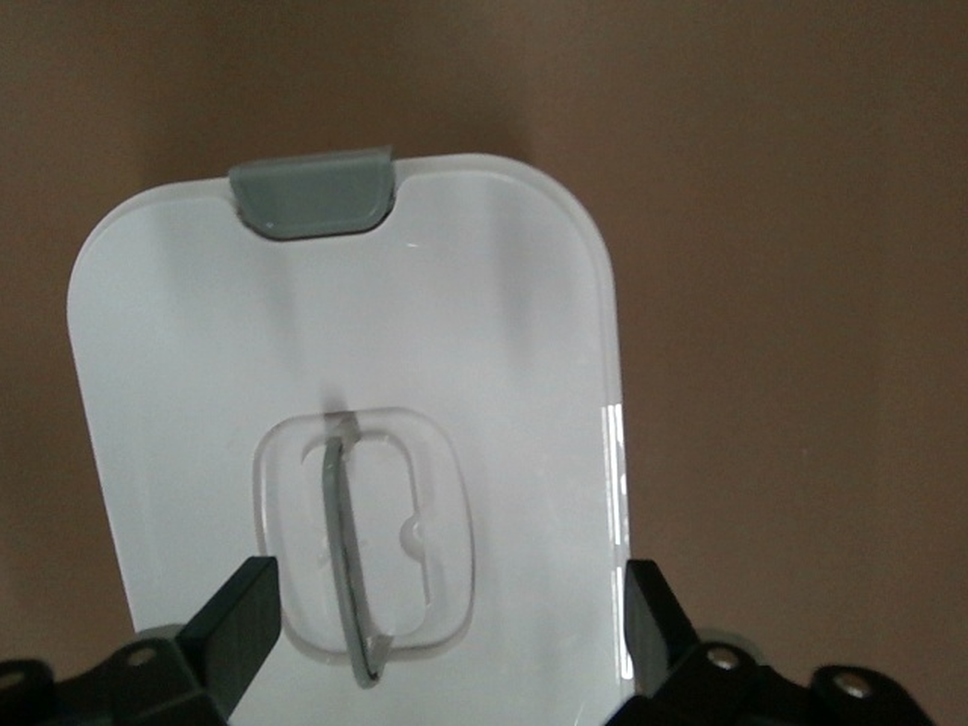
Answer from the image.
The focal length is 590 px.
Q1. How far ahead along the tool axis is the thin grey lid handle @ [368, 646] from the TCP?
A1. Approx. 4 in.

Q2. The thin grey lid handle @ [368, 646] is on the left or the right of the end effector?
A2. My answer: left.

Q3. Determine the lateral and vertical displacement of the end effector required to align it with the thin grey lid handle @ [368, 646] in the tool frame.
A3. The gripper should go 2 in left and 3 in down.

